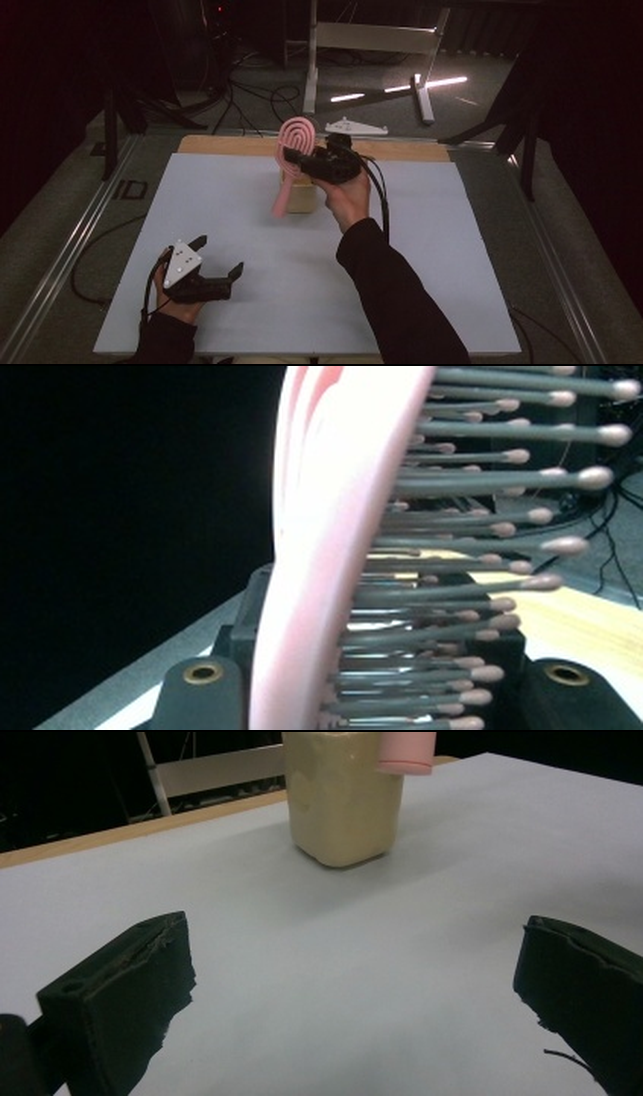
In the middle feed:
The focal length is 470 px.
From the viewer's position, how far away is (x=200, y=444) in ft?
3.772

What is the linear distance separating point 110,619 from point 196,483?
15.73 inches

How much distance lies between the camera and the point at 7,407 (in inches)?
34.15

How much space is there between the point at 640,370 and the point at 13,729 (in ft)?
6.718

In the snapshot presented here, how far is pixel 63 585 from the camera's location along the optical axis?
1023 millimetres

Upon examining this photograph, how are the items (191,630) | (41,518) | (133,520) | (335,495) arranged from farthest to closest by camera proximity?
(191,630), (133,520), (41,518), (335,495)

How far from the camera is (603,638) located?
385 mm

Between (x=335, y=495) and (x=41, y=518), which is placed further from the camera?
(x=41, y=518)

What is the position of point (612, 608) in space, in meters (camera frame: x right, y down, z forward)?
(0.259, 0.055, 0.418)

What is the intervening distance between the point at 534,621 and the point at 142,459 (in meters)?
0.924

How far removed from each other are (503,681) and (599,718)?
0.052 feet

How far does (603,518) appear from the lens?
1.444 metres

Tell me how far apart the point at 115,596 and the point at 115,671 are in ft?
0.694

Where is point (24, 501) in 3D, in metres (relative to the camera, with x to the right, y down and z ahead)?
(-0.601, -0.093, 0.928)

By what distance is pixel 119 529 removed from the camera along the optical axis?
107.3cm

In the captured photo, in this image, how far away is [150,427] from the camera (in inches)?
41.71

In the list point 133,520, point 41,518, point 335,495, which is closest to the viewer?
point 335,495

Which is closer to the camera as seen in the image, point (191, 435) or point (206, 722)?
point (206, 722)

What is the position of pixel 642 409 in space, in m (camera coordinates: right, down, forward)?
(1.011, -0.435, 1.516)

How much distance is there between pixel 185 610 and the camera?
126.1 cm

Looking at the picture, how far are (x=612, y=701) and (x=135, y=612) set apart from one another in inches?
48.02

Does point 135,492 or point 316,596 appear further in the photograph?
point 135,492

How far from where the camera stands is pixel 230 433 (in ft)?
3.926
